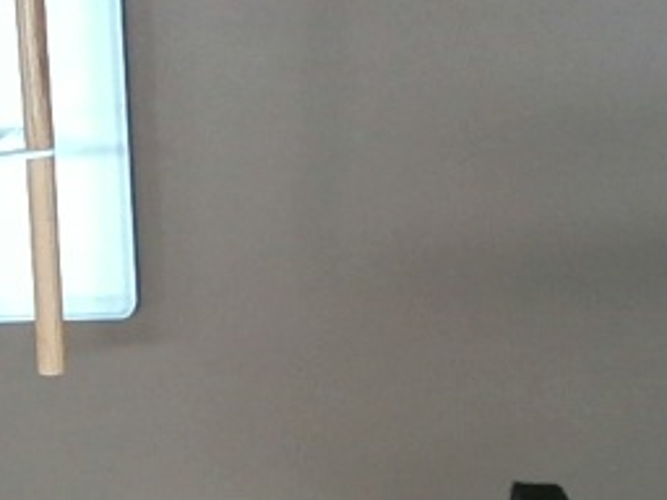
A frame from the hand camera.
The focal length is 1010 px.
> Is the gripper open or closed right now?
It isn't possible to tell, because only a small black shape shows at the bottom edge.
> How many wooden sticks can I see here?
Just one
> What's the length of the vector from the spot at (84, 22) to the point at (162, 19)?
~4.7 centimetres
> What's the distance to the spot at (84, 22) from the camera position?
~58.6 centimetres
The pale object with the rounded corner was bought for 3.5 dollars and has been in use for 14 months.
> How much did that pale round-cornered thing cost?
It cost 3.5 dollars.
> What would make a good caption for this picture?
Wooden rod across a pale, round-cornered object
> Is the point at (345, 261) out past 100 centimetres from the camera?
No
